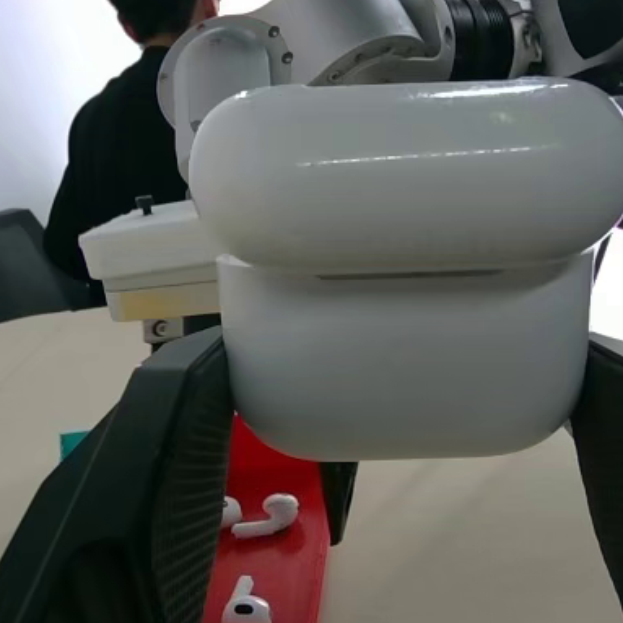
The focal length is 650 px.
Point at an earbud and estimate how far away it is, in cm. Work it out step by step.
Pixel: (282, 508)
Edges: (247, 538), (294, 497)
Apparent size = √((294 - 247)² + (538 - 497)²) = 62 px
Physical size ≈ 2.9 cm
Distance from the camera = focal length · physical size / apparent size = 650 · 2.9 / 62 = 30.4 cm
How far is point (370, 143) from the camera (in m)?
0.07
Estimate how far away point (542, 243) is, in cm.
7.5
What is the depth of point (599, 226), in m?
0.08
